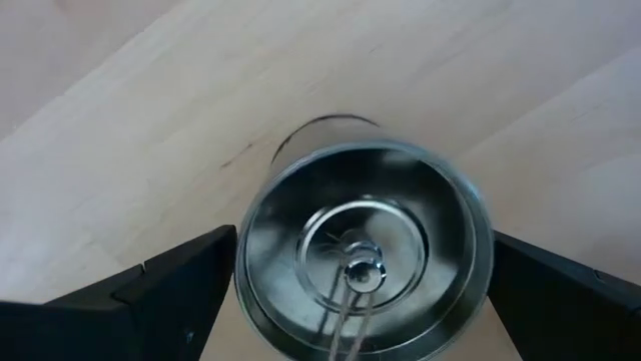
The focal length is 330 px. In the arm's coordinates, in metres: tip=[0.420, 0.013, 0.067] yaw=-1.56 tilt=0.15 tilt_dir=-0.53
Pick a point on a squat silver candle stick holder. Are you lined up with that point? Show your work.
Squat silver candle stick holder: pixel (300, 210)
Going straight down, the gripper lands at: (353, 240)
Offset right in the image ≈ -0.018 m
Offset up in the image ≈ 0.016 m
Image right, in the arm's axes = (cos(yaw), sin(yaw)) = (cos(-1.56), sin(-1.56)) = (0.011, -1.000)
Image up, in the arm's axes = (-sin(yaw), cos(yaw)) = (1.000, 0.011)
Move = offset right × image right + offset up × image up = -0.018 × (0.011, -1.000) + 0.016 × (1.000, 0.011) = (0.016, 0.018) m
Goal = tip + move = (0.420, 0.013) + (0.016, 0.018) = (0.436, 0.031) m
Distance to move = √(0.016² + 0.018²) = 0.024 m
Lined up (within 0.02 m)? 0.024 ≥ 0.02, so no
